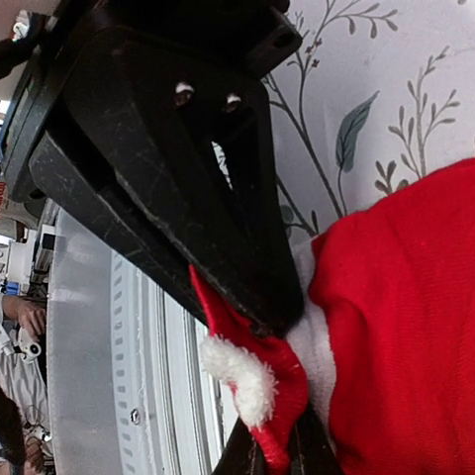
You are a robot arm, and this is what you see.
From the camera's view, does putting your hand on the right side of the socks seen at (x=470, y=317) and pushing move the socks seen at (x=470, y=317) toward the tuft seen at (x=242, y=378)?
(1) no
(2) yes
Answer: (2)
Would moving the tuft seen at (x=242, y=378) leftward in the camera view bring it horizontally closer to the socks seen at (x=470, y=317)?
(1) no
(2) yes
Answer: (1)
